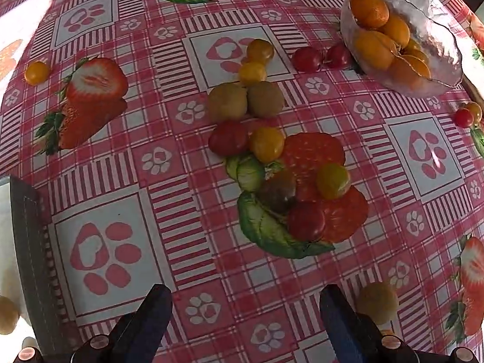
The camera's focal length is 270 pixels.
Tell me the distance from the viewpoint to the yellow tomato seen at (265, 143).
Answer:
15.2cm
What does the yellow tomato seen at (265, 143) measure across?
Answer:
2.2cm
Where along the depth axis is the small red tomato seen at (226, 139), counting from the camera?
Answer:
15.1cm
